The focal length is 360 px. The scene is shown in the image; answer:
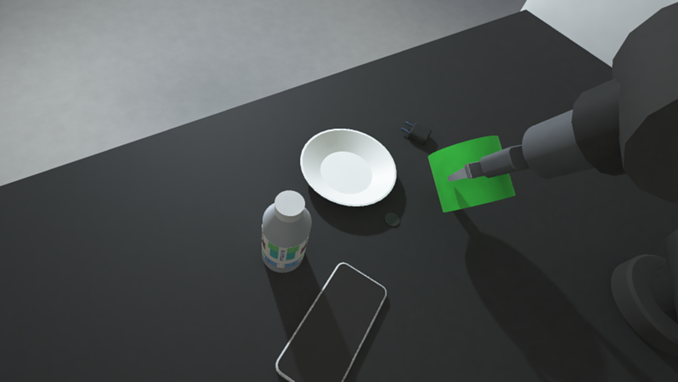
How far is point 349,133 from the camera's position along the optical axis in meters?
0.562

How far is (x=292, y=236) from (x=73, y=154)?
1.267 metres

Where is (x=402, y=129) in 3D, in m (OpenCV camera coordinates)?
(0.108, -0.105, 0.605)

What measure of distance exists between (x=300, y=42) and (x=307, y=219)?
5.640 ft

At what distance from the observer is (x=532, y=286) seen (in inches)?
19.27

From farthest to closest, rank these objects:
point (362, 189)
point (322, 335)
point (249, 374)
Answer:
point (362, 189)
point (322, 335)
point (249, 374)

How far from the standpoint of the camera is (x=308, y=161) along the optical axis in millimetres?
519

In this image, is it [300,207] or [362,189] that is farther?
[362,189]

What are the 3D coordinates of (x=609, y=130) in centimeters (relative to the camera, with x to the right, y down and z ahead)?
(20.6, -4.6, 27.0)

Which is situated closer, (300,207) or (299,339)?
(300,207)

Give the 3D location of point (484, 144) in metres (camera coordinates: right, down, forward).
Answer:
(0.175, -0.056, 0.426)

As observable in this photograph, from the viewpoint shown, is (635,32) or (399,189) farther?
(399,189)

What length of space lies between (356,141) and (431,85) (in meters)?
0.252

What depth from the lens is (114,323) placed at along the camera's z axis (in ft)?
1.212

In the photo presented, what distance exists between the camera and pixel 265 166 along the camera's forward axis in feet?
1.704

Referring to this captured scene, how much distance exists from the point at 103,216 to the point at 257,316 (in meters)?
0.226

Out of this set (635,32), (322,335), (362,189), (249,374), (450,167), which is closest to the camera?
(635,32)

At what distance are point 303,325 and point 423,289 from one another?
0.532 feet

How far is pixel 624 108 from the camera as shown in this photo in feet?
0.821

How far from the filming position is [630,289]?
0.478 m

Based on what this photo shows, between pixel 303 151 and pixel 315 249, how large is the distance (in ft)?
0.487

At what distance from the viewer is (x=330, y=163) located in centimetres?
54.0

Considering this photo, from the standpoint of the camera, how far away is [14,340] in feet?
1.132
